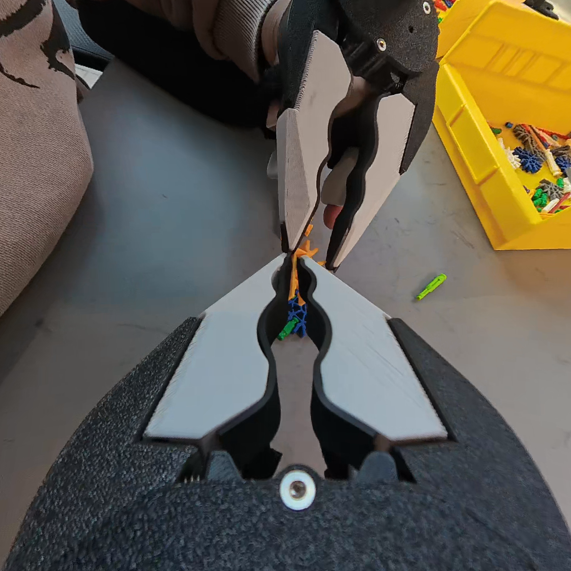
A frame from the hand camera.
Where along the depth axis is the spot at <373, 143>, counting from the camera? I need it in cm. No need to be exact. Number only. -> 16
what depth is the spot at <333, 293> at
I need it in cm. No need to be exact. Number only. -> 11
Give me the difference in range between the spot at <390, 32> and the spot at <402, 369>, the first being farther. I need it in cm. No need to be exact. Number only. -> 8
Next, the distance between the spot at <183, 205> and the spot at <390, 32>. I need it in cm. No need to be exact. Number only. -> 16
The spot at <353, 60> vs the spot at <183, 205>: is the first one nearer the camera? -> yes
